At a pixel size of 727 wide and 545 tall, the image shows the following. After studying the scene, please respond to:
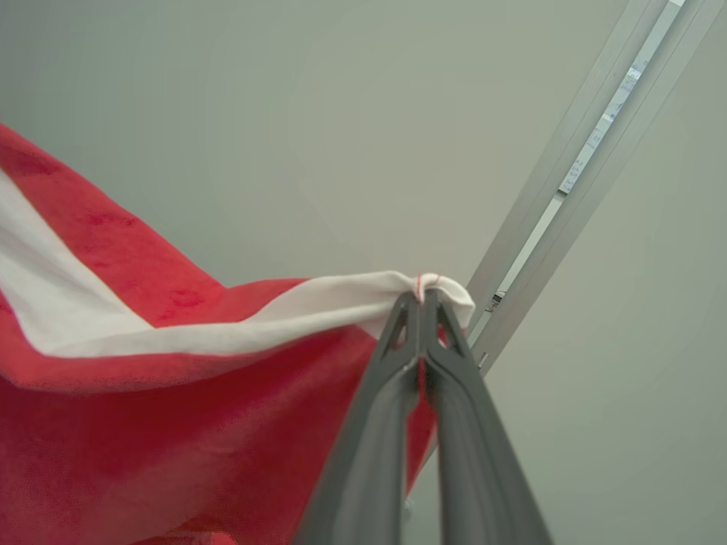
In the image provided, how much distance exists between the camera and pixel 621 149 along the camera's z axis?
0.372 m

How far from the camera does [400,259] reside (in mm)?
496

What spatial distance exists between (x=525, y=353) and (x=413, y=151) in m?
0.295

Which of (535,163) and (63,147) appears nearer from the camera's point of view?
(535,163)

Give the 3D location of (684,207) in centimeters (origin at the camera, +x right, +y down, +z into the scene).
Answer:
(34.2, -7.0, 35.6)

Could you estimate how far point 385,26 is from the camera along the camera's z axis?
449 millimetres

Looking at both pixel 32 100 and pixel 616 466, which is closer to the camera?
pixel 616 466

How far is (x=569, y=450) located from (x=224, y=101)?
0.670 metres

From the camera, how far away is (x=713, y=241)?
350 mm

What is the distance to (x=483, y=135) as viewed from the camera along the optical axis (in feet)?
1.414

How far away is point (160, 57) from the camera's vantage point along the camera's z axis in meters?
0.582

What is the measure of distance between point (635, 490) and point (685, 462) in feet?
0.228

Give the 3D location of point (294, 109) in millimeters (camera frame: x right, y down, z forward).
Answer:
(-91, -220, 515)

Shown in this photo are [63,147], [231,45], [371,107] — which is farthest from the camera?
[63,147]

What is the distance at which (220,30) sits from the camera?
0.536 m

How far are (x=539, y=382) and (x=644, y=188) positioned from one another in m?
0.260

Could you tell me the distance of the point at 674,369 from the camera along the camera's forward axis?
0.388m
